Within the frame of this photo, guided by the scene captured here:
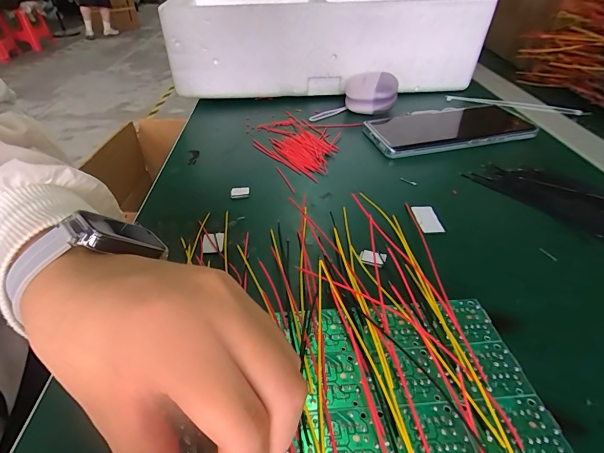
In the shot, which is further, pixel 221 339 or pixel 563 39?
pixel 563 39

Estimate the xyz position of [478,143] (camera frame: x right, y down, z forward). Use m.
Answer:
(0.166, -0.079, 0.341)

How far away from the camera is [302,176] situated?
1.020 feet

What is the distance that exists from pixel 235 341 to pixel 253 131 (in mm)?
314

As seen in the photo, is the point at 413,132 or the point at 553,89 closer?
the point at 413,132

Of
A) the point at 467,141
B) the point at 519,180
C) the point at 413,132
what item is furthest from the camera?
the point at 413,132

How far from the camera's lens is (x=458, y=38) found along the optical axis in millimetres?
414

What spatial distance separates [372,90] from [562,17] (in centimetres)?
25.5

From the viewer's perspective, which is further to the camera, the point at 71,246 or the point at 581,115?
the point at 581,115

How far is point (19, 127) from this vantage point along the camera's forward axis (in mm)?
212

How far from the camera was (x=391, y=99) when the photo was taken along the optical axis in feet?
1.290

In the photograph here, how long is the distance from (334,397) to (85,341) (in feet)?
0.332

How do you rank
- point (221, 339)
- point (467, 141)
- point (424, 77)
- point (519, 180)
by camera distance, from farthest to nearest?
point (424, 77) > point (467, 141) > point (519, 180) > point (221, 339)

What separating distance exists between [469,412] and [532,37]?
0.481 metres

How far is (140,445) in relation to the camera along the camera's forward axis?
107mm

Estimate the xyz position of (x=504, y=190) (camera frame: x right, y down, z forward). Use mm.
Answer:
(163, -29, 292)

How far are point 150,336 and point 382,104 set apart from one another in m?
0.368

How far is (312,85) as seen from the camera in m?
0.441

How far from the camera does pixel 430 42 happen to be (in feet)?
1.335

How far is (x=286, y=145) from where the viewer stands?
0.348 meters

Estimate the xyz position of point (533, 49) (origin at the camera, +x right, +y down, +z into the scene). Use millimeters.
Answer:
(277, -214, 439)

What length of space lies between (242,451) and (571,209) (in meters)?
0.290

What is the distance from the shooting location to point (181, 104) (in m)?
2.344
